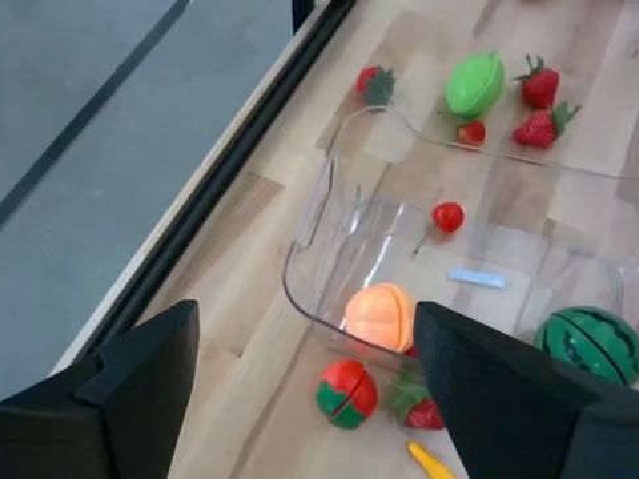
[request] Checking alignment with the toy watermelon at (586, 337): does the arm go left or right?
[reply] right
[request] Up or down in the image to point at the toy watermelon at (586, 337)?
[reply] down
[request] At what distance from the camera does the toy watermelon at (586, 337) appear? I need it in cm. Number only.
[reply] 28
